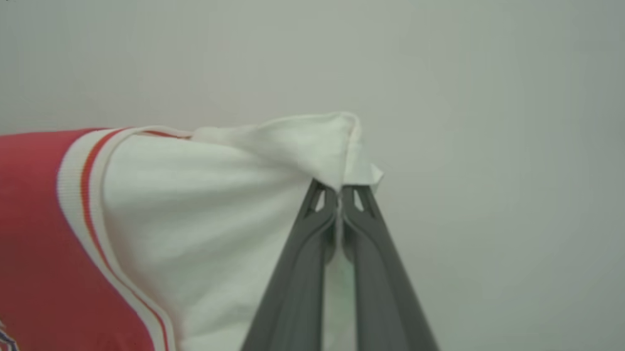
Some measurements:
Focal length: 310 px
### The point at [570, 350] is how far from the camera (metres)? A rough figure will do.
Roughly 0.40 metres.

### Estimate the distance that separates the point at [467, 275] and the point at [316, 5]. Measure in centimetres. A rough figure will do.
Straight line: 35 centimetres.

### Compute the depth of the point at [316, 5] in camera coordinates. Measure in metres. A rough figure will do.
0.26 metres.

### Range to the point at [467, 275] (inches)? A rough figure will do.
Depth: 15 inches.

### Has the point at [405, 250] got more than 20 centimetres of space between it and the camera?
yes

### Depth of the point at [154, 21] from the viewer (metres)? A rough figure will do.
Estimated at 0.28 metres.

